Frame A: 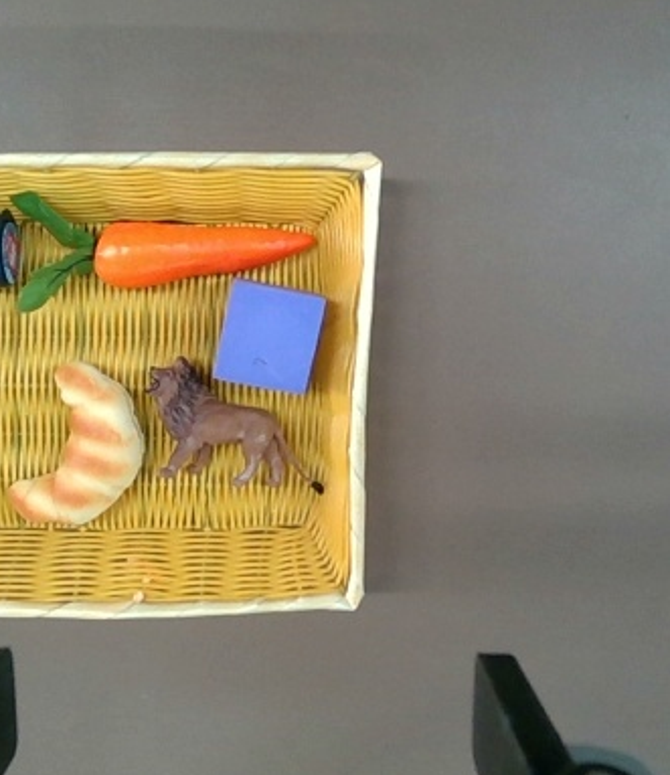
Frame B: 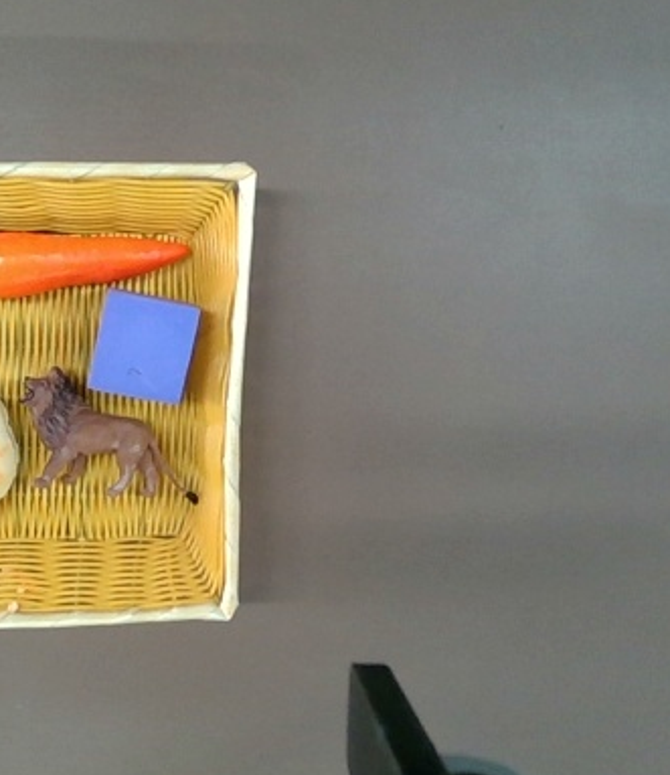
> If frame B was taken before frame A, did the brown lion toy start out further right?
no
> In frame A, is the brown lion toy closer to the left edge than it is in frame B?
no
